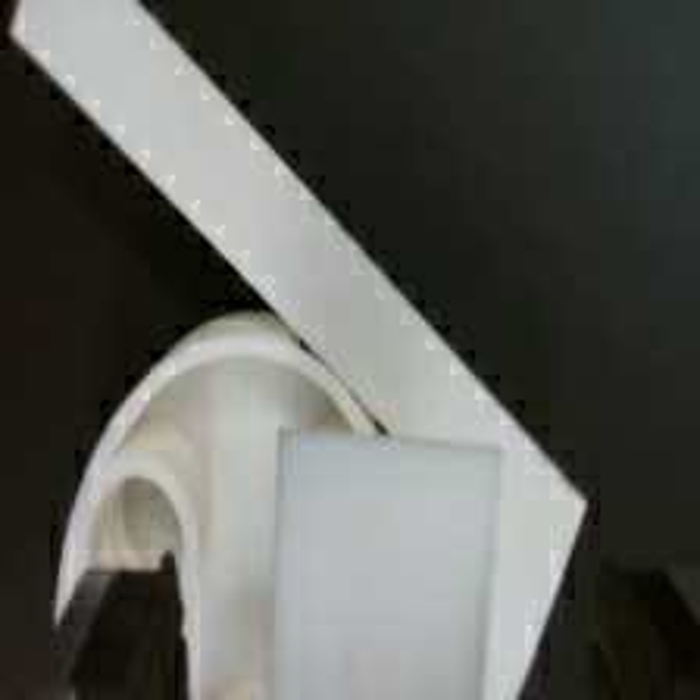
Query: How distant is the leg at 392,548 from point 210,451? I need it in cm. Digits only.
Result: 9.6
Query: depth of the leg at 392,548
I need it in cm. Digits only.
Result: 7.7
Query: Can you tell how far the seat at 195,423 is from the camera? I need it in cm. Digits only.
Result: 15.6
Query: How far does the seat at 195,423 sit from point 92,307? I need it in cm. Digits only.
Result: 3.9
Query: How far into the scene is point 264,410, counting from the camera? I need it in cm. Digits only.
Result: 15.8
